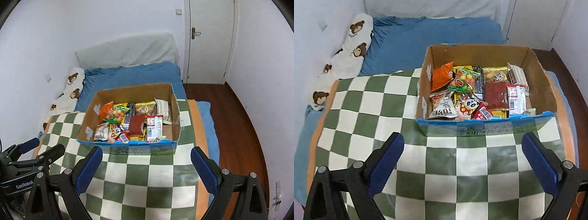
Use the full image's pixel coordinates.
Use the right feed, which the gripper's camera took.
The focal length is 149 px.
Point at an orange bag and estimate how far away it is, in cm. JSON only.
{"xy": [441, 78], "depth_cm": 42.9}
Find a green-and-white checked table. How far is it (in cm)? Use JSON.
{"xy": [369, 110], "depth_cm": 38.9}
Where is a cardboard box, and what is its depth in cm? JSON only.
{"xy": [546, 85], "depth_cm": 37.2}
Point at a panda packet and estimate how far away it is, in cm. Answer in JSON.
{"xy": [469, 106], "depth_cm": 38.2}
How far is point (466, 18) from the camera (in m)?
1.447
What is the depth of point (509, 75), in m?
0.461
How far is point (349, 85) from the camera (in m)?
0.423
